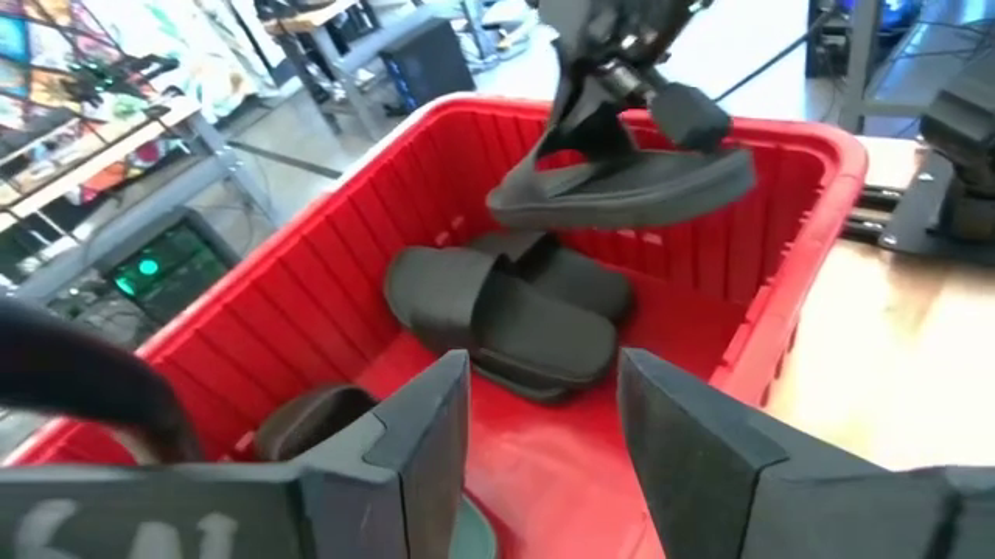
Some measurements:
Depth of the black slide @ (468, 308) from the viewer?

18.6 inches.

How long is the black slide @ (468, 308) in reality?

9.9 inches.

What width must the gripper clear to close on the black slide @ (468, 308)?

3.8 inches.

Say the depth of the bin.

19.9 inches.

